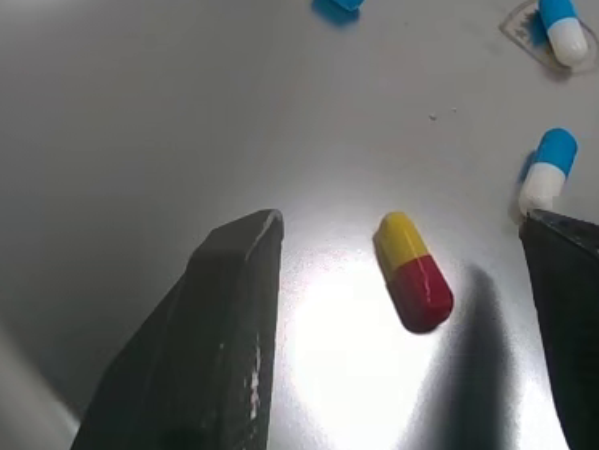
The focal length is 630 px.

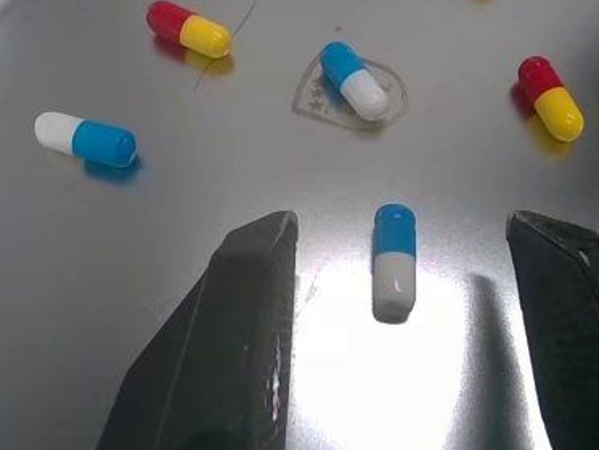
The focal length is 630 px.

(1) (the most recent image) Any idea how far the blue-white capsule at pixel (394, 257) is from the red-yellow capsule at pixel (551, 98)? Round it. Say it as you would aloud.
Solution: two inches
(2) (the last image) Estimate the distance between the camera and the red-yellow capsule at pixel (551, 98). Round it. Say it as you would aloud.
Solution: five inches
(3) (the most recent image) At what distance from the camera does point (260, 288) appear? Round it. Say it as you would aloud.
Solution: three inches
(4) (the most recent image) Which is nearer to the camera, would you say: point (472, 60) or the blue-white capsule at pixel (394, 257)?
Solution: the blue-white capsule at pixel (394, 257)
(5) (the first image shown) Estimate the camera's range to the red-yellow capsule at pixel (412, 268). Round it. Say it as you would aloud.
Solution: four inches
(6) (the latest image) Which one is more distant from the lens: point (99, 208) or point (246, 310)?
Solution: point (99, 208)
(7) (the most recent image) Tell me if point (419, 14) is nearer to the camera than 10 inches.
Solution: yes
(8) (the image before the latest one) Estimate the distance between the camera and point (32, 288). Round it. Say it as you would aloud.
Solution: four inches
